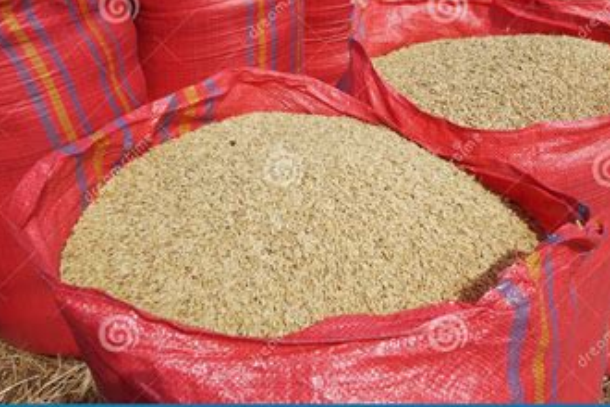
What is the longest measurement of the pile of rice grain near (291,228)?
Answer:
41.8 centimeters
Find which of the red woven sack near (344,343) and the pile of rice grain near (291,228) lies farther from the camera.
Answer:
The pile of rice grain
